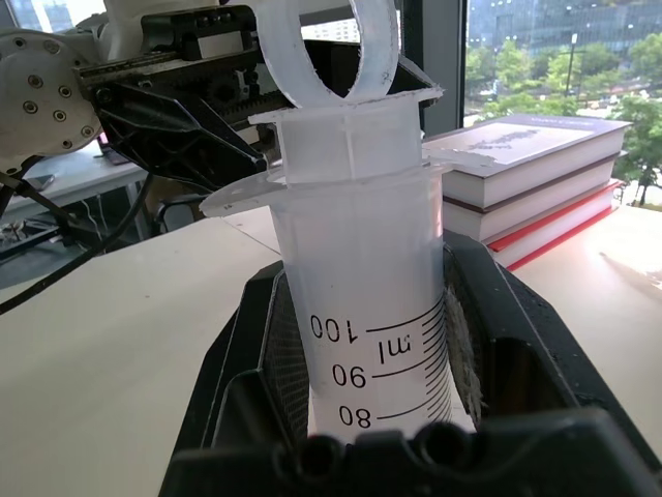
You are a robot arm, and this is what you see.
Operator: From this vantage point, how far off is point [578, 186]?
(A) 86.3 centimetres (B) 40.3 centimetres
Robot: (B)
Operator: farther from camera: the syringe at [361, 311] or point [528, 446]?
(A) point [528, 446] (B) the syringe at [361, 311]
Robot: (B)
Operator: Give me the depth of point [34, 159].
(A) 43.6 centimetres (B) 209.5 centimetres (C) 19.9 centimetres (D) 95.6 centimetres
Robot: (C)
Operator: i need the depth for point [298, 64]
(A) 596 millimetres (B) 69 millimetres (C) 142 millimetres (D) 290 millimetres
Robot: (B)
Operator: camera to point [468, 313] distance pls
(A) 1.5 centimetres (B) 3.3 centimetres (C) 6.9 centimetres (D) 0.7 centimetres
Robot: (C)
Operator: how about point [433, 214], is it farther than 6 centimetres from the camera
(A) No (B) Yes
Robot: (B)
